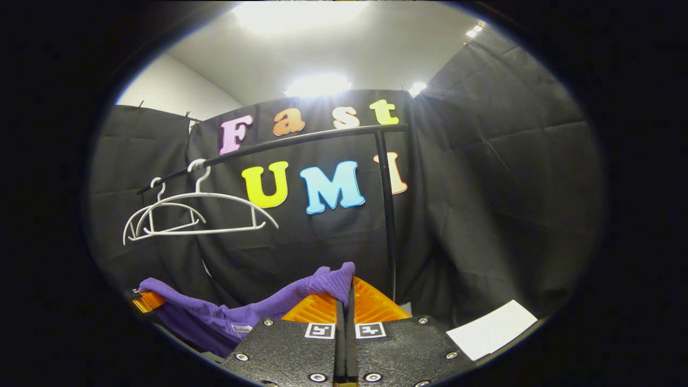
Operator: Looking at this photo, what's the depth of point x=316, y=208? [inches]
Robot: 40 inches.
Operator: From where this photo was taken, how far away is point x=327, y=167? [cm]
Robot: 107 centimetres.
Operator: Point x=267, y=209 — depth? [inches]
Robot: 40 inches.
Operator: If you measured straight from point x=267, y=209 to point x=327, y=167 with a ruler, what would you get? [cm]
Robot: 49 centimetres.
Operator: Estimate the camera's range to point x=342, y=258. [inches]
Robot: 39 inches.
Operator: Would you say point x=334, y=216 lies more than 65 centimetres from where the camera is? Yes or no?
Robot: Yes.
